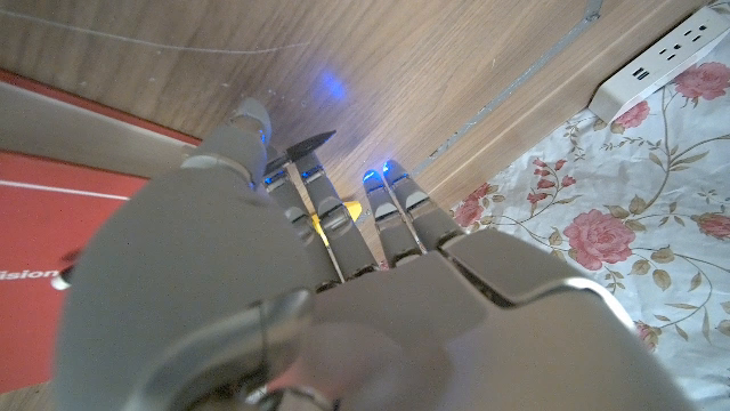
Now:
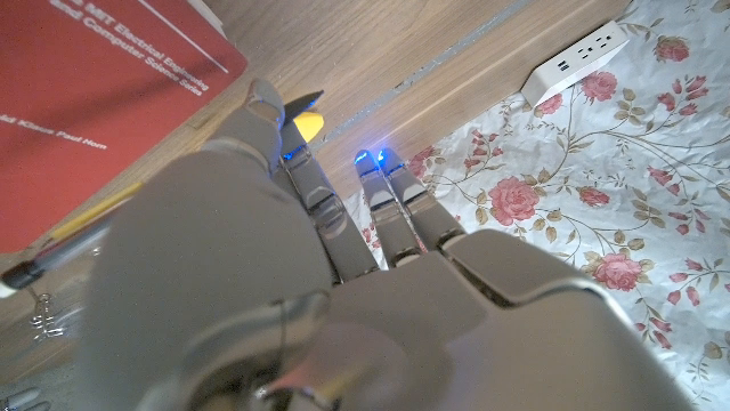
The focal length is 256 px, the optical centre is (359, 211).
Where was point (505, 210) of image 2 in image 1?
[589, 251]
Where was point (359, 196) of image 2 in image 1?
hidden
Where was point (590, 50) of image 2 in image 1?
[677, 48]
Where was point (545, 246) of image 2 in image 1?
[655, 294]
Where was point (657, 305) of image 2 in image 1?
out of view
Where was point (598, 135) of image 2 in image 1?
[713, 143]
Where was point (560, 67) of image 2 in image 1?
[637, 76]
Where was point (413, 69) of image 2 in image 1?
[446, 136]
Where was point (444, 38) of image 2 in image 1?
[474, 104]
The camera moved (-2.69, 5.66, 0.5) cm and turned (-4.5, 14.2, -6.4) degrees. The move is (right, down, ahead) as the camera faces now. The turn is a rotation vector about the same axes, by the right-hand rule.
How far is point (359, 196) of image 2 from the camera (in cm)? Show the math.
Same point in image 1: hidden, so can't triangulate
Estimated depth: about 57.5 cm
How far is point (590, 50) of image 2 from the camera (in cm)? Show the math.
Same point in image 1: (677, 48)
Lens distortion: small, but non-square pixels can throw off triangulation
Estimated depth: about 42.9 cm
